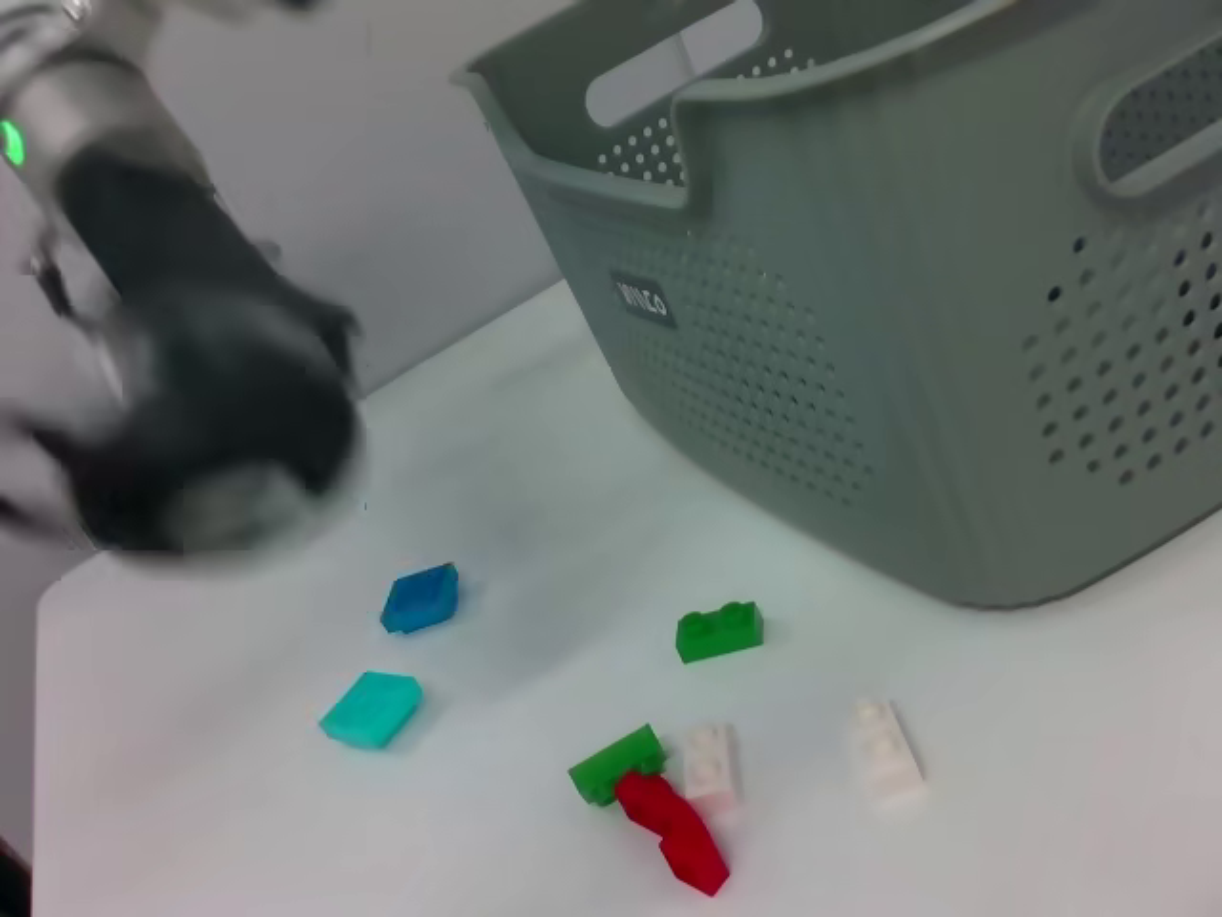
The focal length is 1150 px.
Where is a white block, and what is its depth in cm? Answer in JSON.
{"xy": [711, 782], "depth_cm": 36.9}
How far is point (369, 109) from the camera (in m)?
0.796
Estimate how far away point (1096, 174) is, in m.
0.308
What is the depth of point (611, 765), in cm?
38.7
